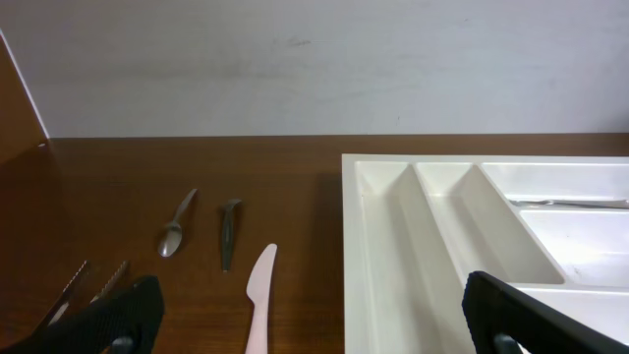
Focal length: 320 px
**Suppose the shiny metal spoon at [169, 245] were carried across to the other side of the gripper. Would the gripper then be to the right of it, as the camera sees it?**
no

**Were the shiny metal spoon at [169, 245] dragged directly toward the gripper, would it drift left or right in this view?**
right

